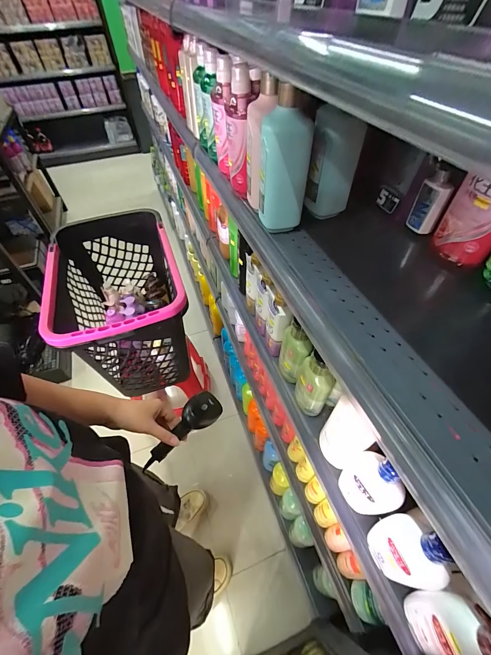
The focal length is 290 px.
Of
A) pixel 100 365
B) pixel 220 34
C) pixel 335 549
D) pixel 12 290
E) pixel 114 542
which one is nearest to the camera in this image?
pixel 114 542

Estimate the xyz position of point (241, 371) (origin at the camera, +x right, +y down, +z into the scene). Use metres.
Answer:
(-0.019, 0.191, 1.258)

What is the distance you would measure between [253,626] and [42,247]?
2341 mm

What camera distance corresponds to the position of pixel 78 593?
216mm

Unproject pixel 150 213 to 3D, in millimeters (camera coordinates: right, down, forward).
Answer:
(-348, -416, 1047)

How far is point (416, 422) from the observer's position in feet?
1.078

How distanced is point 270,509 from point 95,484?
1.074 m

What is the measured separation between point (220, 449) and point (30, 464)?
4.050 feet

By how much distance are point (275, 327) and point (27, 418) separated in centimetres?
50.4

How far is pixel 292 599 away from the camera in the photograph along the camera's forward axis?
1.035 m

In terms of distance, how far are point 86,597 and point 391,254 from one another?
67.3cm

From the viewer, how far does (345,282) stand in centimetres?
47.7

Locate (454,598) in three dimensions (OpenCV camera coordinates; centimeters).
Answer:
(27.3, 35.4, 37.5)

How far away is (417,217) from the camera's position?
0.532 meters

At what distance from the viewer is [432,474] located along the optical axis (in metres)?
0.313

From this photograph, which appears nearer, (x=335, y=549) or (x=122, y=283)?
(x=335, y=549)

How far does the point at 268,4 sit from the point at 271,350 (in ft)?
2.049

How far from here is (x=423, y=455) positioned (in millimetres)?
320

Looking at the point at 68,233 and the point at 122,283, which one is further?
the point at 122,283

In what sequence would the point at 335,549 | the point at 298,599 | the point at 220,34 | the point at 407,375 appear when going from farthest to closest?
1. the point at 298,599
2. the point at 335,549
3. the point at 220,34
4. the point at 407,375

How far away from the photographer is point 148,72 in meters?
1.574

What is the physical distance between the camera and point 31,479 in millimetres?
250

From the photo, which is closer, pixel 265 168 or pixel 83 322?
pixel 265 168
